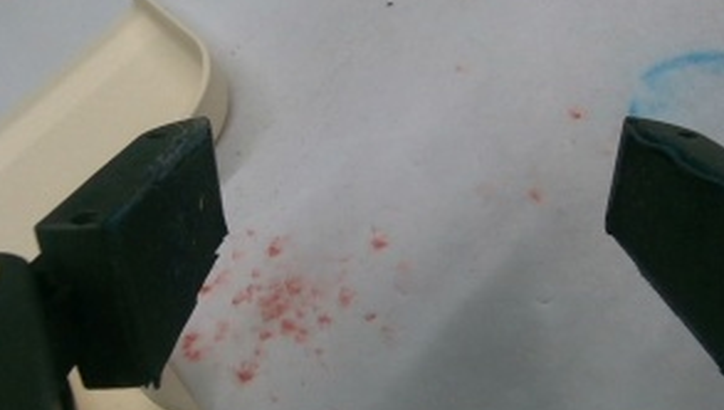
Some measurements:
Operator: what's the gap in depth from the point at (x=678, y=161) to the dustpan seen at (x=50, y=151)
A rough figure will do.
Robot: 13 centimetres
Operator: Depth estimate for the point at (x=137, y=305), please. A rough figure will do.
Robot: 8 centimetres
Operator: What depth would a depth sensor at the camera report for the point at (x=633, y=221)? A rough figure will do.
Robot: 9 centimetres
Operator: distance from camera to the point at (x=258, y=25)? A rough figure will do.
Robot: 21 centimetres
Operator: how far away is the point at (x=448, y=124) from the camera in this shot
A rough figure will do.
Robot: 17 centimetres
